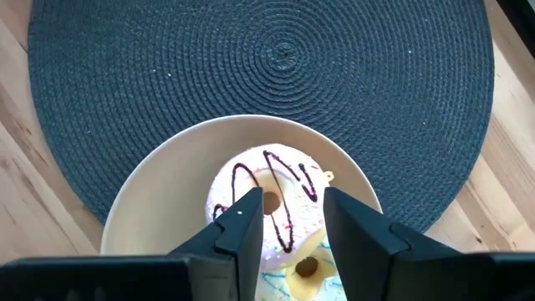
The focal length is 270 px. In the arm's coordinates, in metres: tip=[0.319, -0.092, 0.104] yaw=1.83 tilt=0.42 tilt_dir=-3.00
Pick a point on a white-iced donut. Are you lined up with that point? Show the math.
White-iced donut: pixel (269, 201)
Going straight down, the gripper lands at: (282, 186)
Offset right in the image ≈ -0.008 m
Offset up in the image ≈ -0.009 m
Image right, in the arm's axes = (cos(yaw), sin(yaw)) = (cos(1.83), sin(1.83)) = (-0.256, 0.967)
Image up, in the arm's axes = (-sin(yaw), cos(yaw)) = (-0.967, -0.256)
Move = offset right × image right + offset up × image up = -0.008 × (-0.256, 0.967) + (-0.009) × (-0.967, -0.256) = (0.011, -0.005) m
New position = tip + move = (0.319, -0.092) + (0.011, -0.005) = (0.330, -0.097) m
Length of the move = √(0.011² + (-0.005)²) = 0.012 m
Lined up (within 0.02 m)? 0.012 < 0.02, so yes
